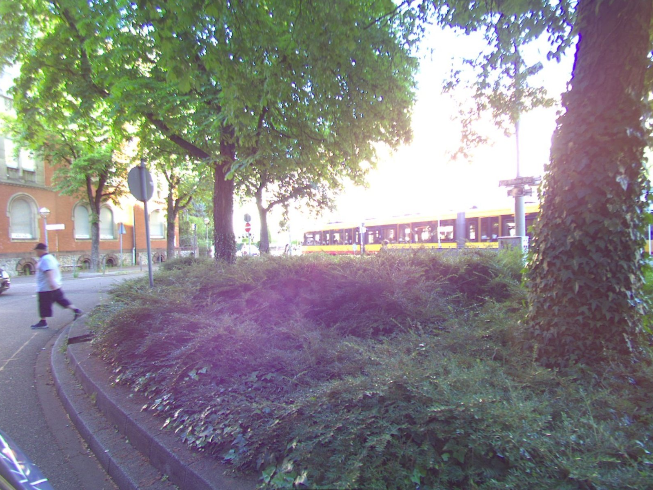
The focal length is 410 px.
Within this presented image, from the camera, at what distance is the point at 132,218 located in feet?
107

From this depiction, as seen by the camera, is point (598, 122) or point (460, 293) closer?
point (598, 122)

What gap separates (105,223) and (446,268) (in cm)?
3042

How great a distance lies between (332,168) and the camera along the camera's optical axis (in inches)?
685

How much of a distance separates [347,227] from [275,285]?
109 feet

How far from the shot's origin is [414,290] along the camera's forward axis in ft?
18.2

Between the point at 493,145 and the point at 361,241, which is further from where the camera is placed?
the point at 361,241

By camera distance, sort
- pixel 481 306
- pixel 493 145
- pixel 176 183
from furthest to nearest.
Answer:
1. pixel 176 183
2. pixel 493 145
3. pixel 481 306

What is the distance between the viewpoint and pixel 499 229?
24541 mm

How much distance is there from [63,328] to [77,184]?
61.5 feet

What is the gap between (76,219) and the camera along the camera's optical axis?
28.3 meters

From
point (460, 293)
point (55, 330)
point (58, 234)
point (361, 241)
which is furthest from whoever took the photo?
point (361, 241)

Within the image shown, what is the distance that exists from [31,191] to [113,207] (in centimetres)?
649

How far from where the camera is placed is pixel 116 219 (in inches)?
1228

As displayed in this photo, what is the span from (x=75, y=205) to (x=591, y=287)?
3144cm

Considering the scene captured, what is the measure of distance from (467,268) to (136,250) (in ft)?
103

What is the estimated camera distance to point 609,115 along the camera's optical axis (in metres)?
3.00

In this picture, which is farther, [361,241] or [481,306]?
[361,241]

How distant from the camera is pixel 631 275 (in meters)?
2.93

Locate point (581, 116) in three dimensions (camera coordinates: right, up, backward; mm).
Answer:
(1984, 969, -3149)

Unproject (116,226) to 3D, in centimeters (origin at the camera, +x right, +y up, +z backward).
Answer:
(-1602, 140, -3119)

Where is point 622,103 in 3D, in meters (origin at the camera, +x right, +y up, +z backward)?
(2.16, 1.00, -2.95)

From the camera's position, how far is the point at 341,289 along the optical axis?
5.26m
